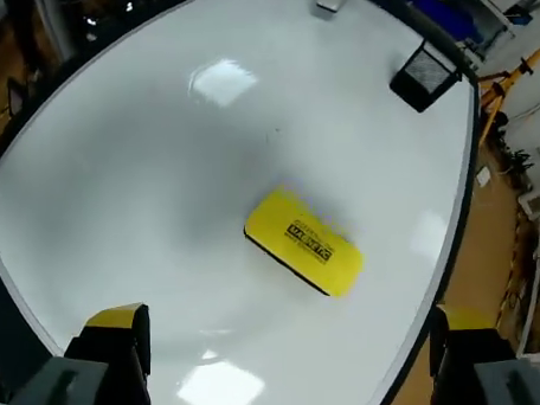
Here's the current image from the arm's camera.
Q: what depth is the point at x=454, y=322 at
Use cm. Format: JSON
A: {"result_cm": 6.2}
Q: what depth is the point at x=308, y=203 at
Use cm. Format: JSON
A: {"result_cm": 25.3}
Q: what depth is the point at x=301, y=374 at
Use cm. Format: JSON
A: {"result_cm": 19.8}
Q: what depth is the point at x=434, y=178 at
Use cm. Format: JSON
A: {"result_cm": 29.7}
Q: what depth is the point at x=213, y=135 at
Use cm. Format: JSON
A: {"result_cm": 25.8}
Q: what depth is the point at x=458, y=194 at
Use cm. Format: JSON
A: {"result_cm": 29.9}
